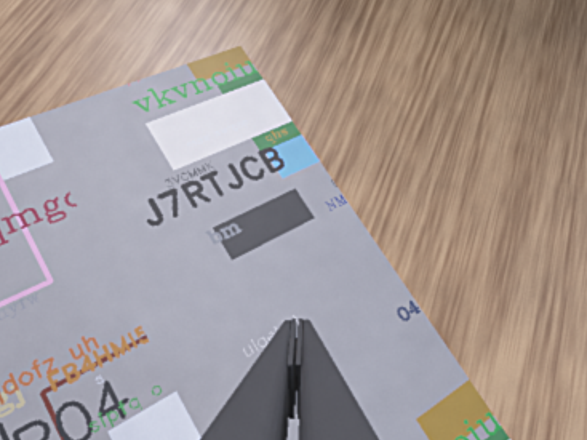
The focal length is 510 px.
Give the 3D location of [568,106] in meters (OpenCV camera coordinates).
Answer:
(0.161, -0.066, 0.298)

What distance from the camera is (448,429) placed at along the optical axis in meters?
0.19

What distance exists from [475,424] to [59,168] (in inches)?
7.70

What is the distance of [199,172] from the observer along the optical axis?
0.22 metres

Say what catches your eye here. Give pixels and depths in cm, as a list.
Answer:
- book [159,303]: 19.4 cm

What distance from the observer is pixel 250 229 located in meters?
0.21

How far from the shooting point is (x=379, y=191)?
250 mm

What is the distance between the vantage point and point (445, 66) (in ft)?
0.96

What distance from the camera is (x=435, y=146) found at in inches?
10.53

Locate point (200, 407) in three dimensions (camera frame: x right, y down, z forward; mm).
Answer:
(-33, 67, 181)

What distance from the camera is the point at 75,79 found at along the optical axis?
0.24 meters

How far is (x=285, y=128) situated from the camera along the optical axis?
238 millimetres
